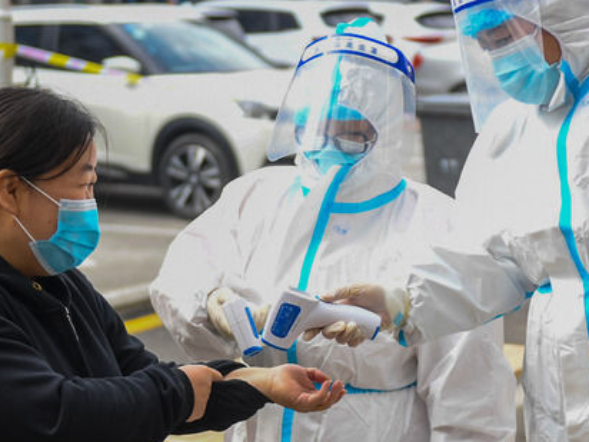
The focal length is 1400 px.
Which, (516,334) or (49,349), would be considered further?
(516,334)

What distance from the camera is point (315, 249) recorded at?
3.37 meters

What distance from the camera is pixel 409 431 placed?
3.31 meters

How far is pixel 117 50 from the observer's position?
1164cm

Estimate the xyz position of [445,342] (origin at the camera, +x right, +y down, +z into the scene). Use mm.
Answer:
(359, 289, 3315)

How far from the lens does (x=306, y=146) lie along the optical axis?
11.4 feet

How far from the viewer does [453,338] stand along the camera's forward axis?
3.32m

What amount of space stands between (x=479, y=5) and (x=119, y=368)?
3.63ft

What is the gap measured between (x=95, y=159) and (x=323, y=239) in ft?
3.02

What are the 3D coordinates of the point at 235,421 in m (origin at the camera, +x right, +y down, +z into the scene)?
(-0.11, 0.38, 2.67)

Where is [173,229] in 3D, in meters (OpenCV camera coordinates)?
(-0.93, 0.07, 10.80)

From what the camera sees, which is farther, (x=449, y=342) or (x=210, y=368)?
(x=449, y=342)

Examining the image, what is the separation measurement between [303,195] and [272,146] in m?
0.31

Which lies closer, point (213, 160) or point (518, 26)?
point (518, 26)

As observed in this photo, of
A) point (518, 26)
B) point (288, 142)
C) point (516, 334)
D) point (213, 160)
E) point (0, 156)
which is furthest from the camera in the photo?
point (213, 160)

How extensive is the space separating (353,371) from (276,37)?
46.0ft

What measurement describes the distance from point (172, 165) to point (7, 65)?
232cm

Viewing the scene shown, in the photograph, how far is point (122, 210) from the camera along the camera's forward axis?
11809 mm

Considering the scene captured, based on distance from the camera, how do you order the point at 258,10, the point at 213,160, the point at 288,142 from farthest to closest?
the point at 258,10
the point at 213,160
the point at 288,142

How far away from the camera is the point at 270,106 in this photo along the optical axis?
36.1ft

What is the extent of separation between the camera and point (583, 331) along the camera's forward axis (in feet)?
9.48

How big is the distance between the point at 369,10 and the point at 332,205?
15308 millimetres

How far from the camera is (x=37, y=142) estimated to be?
7.95 feet
